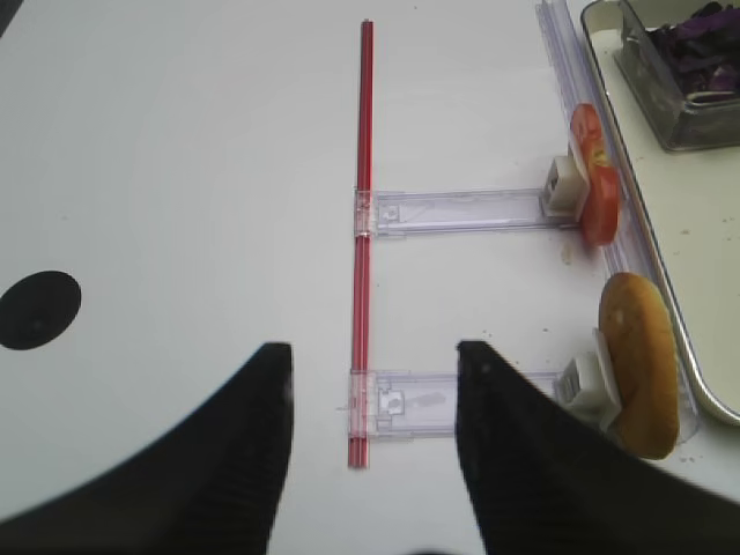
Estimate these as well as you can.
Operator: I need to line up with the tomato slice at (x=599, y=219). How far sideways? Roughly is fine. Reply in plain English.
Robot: For the tomato slice at (x=599, y=219): 5 inches right.
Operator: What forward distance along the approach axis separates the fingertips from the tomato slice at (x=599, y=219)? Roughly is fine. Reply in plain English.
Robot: 9 inches in the pointing direction.
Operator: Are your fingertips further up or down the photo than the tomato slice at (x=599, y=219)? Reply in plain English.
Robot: The fingertips are further down in the photo.
